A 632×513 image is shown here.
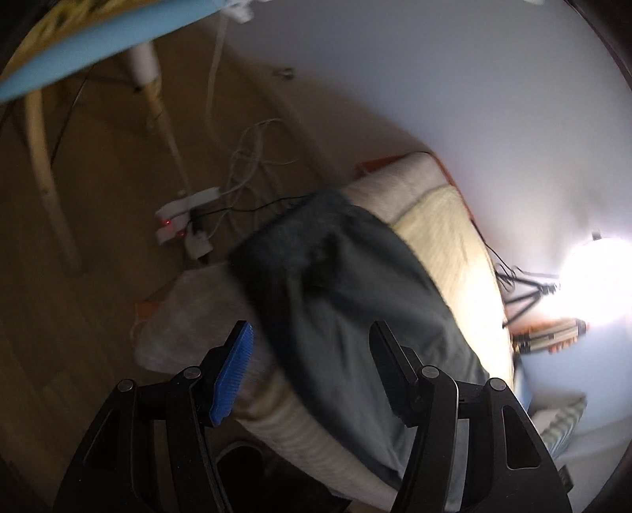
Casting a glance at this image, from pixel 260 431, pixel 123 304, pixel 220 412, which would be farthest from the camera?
pixel 123 304

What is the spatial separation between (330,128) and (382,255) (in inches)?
22.98

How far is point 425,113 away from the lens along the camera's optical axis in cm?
45.8

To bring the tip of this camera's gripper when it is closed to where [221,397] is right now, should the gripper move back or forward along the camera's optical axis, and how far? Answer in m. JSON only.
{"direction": "back", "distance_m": 0.067}

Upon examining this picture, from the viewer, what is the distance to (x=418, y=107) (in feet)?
1.502

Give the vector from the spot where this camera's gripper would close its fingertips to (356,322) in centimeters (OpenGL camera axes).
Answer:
(2.8, -0.5, -2.3)

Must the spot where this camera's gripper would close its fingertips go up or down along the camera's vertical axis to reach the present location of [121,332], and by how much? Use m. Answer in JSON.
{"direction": "down", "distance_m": 0.104}

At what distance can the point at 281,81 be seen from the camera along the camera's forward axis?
24.45 inches

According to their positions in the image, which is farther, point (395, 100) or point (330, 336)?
point (395, 100)

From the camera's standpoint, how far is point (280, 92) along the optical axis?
646mm

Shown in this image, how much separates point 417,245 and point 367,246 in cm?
11.8

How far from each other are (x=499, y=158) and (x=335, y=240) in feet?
1.696

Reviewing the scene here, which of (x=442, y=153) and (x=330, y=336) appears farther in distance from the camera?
(x=442, y=153)

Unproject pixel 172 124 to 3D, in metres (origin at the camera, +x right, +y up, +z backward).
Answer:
(-0.361, 0.349, -0.478)

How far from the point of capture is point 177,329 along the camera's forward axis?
12.5 centimetres

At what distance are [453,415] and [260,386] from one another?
0.104m

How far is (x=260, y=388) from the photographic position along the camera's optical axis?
0.123 m

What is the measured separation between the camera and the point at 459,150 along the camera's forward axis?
457mm

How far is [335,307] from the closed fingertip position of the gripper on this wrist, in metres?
0.025

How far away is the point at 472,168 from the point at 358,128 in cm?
31.6

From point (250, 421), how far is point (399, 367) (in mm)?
95

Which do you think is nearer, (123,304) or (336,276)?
(336,276)

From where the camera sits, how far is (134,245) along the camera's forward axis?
1.301 ft

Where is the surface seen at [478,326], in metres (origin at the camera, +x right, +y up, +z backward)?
(0.276, -0.110, -0.331)

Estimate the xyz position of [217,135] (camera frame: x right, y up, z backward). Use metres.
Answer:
(-0.253, 0.330, -0.544)

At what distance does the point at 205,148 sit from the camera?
519 mm

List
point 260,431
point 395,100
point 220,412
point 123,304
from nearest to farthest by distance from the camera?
1. point 220,412
2. point 260,431
3. point 123,304
4. point 395,100
